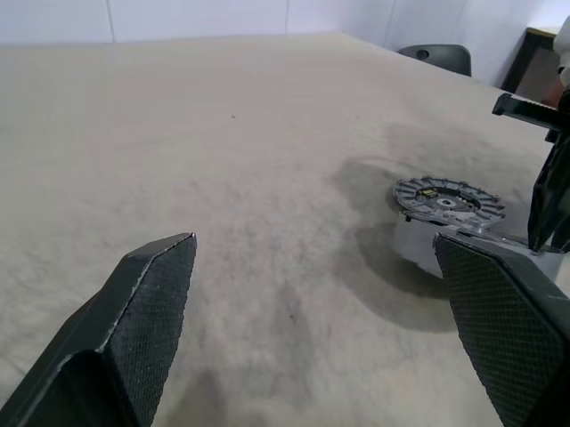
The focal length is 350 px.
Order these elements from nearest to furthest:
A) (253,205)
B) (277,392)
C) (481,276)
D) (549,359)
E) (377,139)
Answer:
(549,359), (481,276), (277,392), (253,205), (377,139)

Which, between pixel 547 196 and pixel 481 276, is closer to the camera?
pixel 481 276

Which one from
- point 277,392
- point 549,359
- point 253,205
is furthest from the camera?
point 253,205

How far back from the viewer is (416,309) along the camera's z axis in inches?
8.39

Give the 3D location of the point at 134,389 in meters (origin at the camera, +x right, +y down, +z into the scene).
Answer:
(-0.029, 0.033, 0.065)

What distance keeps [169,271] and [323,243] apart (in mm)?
176

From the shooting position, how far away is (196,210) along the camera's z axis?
0.266m

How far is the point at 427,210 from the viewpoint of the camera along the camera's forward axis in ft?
0.849

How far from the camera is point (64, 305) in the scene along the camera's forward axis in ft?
0.614

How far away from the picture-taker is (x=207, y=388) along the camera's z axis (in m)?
0.162

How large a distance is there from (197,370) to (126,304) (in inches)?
4.78

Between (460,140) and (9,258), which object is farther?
(460,140)

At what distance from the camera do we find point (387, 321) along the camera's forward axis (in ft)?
0.670

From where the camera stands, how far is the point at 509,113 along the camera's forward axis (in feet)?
0.699

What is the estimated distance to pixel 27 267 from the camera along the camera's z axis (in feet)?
0.671

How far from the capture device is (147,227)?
9.63 inches

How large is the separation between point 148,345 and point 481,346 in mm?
74

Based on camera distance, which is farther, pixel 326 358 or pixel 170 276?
pixel 326 358

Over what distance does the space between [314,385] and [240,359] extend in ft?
0.129

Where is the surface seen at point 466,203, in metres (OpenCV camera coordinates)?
(0.142, -0.011, 0.275)

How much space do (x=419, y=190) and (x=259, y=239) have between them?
141 millimetres

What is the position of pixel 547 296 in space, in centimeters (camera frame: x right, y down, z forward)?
(4.9, 1.5, 6.5)

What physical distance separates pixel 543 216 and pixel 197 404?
21.2cm
